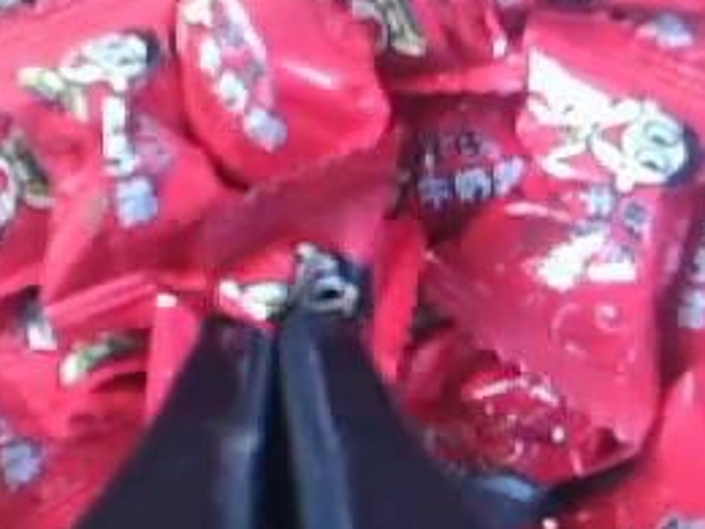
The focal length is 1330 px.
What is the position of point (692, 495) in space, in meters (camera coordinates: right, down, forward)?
(0.037, 0.024, 0.154)

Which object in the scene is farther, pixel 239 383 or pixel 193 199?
pixel 193 199

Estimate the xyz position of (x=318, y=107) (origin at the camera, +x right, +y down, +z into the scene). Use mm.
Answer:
(-4, -16, 140)

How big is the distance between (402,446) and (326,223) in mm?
38

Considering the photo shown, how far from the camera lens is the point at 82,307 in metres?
0.140

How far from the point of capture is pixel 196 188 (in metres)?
0.141

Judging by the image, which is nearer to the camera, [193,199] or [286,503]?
[286,503]

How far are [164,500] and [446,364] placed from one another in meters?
0.074

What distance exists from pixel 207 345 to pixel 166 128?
4.2 cm

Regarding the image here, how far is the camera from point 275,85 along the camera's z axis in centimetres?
14.0

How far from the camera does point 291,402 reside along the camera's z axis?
10.1cm

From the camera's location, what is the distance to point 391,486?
0.090m

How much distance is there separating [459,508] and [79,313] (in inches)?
2.48

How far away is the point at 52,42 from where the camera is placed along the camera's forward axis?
0.152 meters

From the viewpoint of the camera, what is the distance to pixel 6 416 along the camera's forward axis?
154 mm

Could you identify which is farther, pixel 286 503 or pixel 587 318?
pixel 587 318

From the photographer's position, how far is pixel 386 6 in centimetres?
15.0

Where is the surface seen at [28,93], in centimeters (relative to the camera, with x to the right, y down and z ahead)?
(-3.7, -1.9, 15.0)

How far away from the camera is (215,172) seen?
14.4 centimetres

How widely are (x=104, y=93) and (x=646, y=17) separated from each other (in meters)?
0.064

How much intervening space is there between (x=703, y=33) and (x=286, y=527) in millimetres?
86
